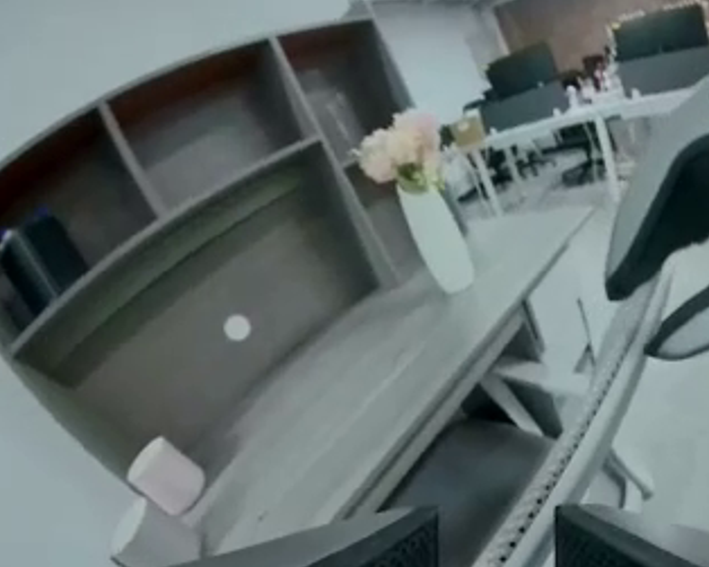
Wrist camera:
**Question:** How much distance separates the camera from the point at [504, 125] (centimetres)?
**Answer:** 254.4 centimeters

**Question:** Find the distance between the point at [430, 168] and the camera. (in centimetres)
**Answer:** 45.7 centimeters

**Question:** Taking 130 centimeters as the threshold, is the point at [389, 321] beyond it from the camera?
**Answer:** No

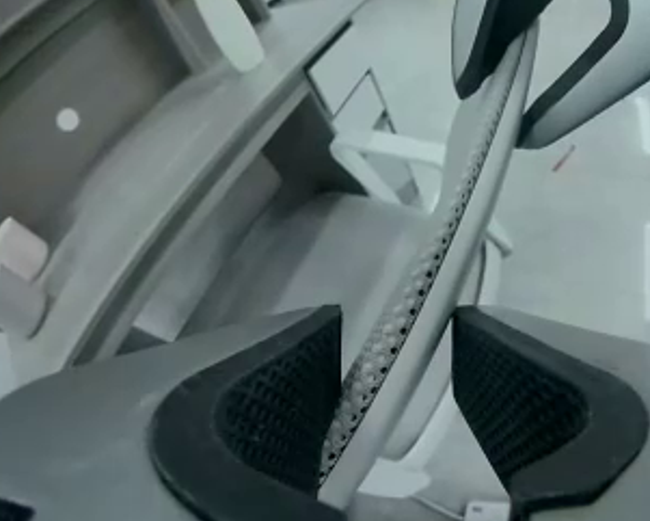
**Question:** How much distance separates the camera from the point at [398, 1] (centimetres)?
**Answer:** 198.7 centimeters

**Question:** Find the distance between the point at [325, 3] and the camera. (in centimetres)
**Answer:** 63.1 centimeters

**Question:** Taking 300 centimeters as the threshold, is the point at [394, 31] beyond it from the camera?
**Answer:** No

